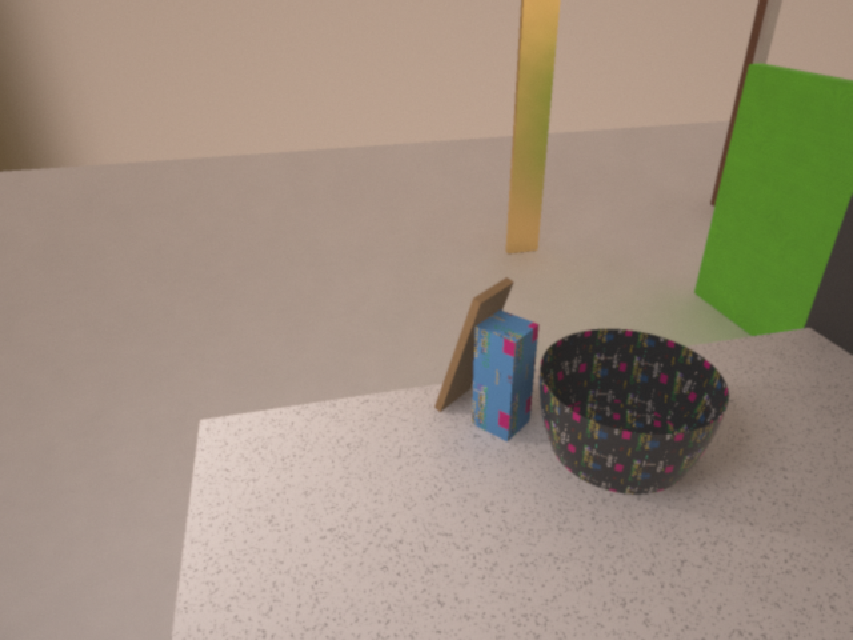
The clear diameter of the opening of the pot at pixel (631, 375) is 0.254 metres.
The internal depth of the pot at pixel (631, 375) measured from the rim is 0.126 metres.
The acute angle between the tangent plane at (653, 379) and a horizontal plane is 77°.
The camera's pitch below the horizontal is 30°.
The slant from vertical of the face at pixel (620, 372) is 13°.
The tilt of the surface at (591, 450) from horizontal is 81°.
